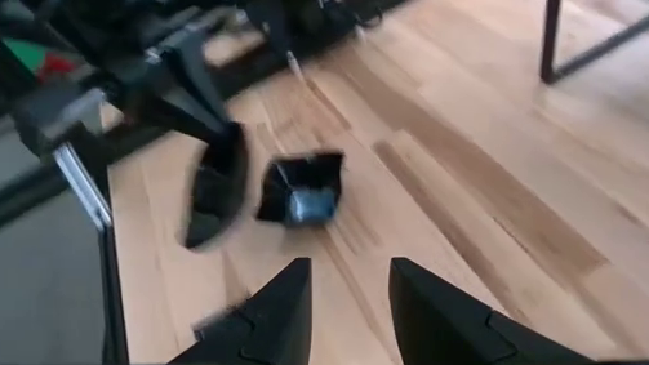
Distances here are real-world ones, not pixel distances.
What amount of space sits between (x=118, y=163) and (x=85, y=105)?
0.396 metres

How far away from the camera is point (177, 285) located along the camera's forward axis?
0.432 meters

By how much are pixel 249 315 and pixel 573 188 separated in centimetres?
37.7

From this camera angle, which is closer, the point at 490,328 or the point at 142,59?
the point at 490,328

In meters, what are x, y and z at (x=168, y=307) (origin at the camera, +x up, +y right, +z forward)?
(-0.128, -0.159, 0.417)

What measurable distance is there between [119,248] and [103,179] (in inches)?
5.65

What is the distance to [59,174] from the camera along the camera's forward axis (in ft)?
1.968

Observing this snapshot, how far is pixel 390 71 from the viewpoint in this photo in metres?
0.545

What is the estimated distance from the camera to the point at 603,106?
41.3 centimetres

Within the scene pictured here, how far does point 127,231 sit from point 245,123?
0.206m

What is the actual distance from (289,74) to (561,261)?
1.402ft

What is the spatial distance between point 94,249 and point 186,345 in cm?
22.6

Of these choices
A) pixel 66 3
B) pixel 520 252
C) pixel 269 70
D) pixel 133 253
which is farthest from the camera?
pixel 269 70

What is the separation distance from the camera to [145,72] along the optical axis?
258 mm

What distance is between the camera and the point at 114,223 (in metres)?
0.523

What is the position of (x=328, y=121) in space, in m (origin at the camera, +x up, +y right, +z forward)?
(0.074, 0.005, 0.521)

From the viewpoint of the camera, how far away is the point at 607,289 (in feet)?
1.017

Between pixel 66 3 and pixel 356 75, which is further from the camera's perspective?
pixel 356 75

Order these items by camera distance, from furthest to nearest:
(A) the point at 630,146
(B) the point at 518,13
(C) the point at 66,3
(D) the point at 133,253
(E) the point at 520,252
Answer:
(B) the point at 518,13, (D) the point at 133,253, (A) the point at 630,146, (E) the point at 520,252, (C) the point at 66,3

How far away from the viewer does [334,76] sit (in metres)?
0.573

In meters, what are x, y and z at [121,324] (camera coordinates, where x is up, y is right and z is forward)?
(-0.147, -0.210, 0.421)

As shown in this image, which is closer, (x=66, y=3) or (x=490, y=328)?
(x=490, y=328)

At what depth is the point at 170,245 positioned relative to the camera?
0.471 metres
